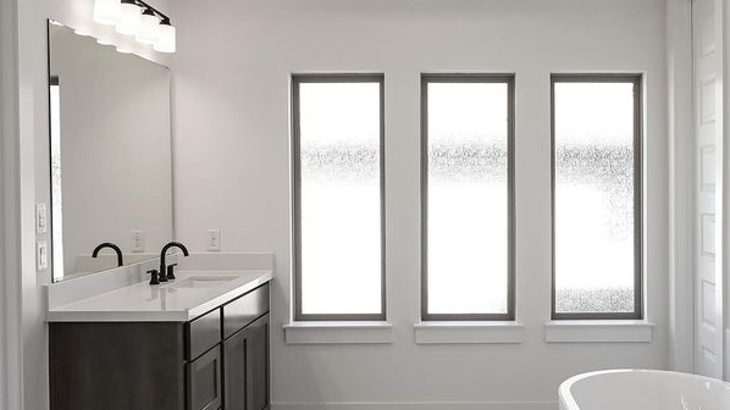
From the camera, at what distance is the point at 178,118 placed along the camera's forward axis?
14.7 feet

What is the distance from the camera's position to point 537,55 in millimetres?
4304

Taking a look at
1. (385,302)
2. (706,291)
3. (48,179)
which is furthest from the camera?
(385,302)

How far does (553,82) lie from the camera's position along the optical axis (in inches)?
173

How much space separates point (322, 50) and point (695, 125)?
2.03m

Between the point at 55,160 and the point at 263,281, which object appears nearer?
the point at 55,160

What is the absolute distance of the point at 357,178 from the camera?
4.52 meters

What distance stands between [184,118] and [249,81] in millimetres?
409

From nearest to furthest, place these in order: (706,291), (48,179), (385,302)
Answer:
(48,179), (706,291), (385,302)

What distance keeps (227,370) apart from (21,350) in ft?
3.04

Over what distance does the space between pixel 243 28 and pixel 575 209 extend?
6.82 ft

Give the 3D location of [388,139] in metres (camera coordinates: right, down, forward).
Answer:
(0.14, -0.36, 4.40)

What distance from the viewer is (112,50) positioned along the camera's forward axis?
3723 mm

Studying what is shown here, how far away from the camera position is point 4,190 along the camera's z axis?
2886 millimetres

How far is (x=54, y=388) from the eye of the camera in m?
3.06

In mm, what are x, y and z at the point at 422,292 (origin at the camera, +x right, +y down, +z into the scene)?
(332, 496, 4445)

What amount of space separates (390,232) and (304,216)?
1.69 ft

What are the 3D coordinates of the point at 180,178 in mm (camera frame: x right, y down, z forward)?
(-998, -136, 4491)

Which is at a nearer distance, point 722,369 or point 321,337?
point 722,369

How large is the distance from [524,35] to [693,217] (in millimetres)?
1345

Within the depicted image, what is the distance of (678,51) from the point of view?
404 centimetres

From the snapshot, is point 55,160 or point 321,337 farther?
point 321,337

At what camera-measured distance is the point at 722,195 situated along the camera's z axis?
130 inches
